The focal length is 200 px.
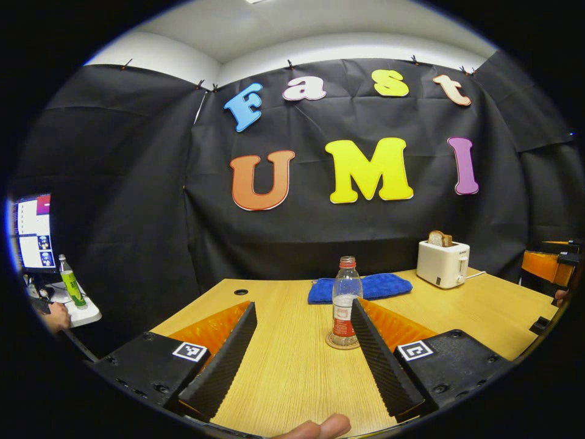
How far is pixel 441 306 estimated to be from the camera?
1.172 feet

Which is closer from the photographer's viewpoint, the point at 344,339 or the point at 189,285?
the point at 344,339

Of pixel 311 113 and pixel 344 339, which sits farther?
pixel 311 113

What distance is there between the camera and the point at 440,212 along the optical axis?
24.62 inches

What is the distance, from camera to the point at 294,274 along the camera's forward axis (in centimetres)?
77.3

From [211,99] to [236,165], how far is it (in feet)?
2.025

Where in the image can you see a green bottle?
(72, 285)

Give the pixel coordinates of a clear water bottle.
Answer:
(345,300)

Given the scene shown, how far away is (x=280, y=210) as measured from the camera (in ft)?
2.554

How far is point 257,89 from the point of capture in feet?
2.871

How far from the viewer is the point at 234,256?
82.4 cm

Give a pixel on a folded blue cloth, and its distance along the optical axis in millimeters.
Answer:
(373, 286), 528 millimeters

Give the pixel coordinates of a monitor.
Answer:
(32,231)

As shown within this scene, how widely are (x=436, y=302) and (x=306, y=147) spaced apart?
80.3 cm

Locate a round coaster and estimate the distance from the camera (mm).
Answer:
(338, 347), 297 mm

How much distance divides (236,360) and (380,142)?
84.7cm

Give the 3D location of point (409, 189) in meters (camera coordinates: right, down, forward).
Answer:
(0.457, -0.136, 0.658)

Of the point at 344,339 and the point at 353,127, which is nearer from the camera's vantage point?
the point at 344,339

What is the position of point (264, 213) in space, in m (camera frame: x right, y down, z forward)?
(-0.114, -0.027, 0.792)

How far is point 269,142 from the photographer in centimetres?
83.2

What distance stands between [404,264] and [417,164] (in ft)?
1.569

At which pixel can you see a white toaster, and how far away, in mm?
(442, 262), 463 mm

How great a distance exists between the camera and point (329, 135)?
0.749m
